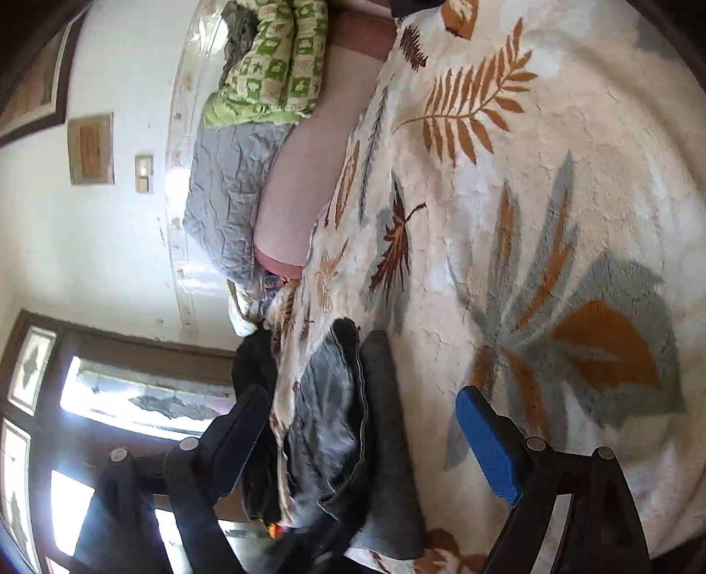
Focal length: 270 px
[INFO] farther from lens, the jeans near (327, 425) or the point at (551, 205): The jeans near (327, 425)
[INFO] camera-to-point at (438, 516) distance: 4.8 inches
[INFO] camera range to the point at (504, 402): 4.1 inches
